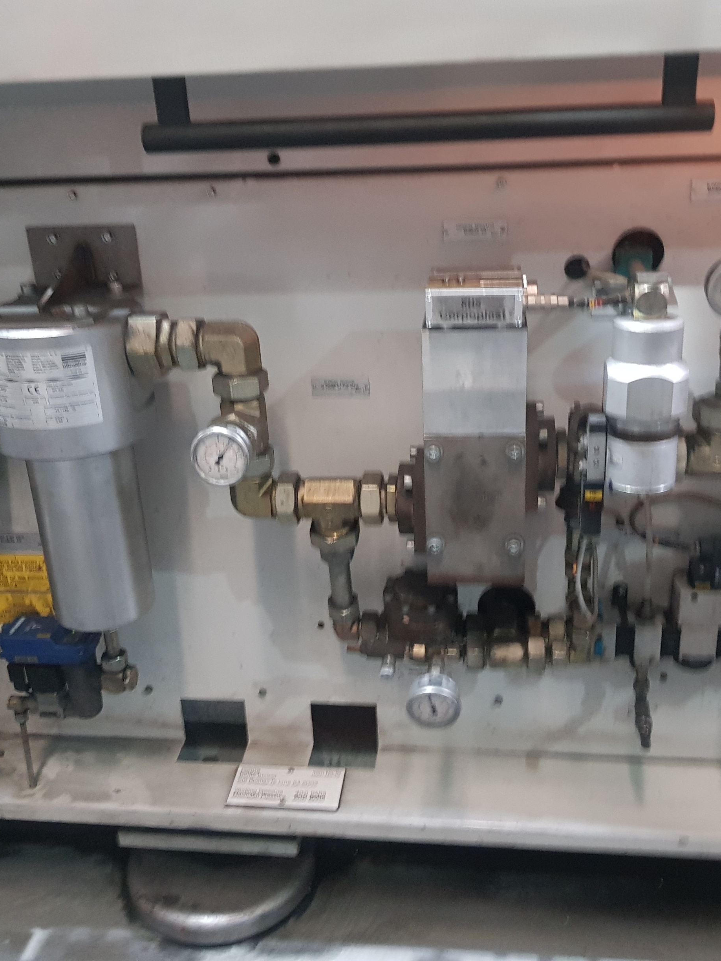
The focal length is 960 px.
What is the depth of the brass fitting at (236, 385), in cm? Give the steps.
Edges: (212, 389), (268, 384)
True size ≈ 6.5 cm
Size in pixels = √((268 - 212)² + (389 - 384)²) = 56 px
Distance = focal length × true size / size in pixels = 960 × 6.5 / 56 = 111.4 cm
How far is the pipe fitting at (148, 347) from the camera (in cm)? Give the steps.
Edges: (149, 313), (149, 379)
True size ≈ 7.8 cm
Size in pixels = 379 - 313 = 66 px
Distance = focal length × true size / size in pixels = 960 × 7.8 / 66 = 113.5 cm
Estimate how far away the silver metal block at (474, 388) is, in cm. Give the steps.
Edges: (474, 328), (474, 435)
True size ≈ 11.7 cm
Size in pixels = 435 - 328 = 107 px
Distance = focal length × true size / size in pixels = 960 × 11.7 / 107 = 105.0 cm
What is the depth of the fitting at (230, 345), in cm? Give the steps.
Edges: (198, 348), (260, 348)
True size ≈ 7.5 cm
Size in pixels = 260 - 198 = 62 px
Distance = focal length × true size / size in pixels = 960 × 7.5 / 62 = 116.1 cm
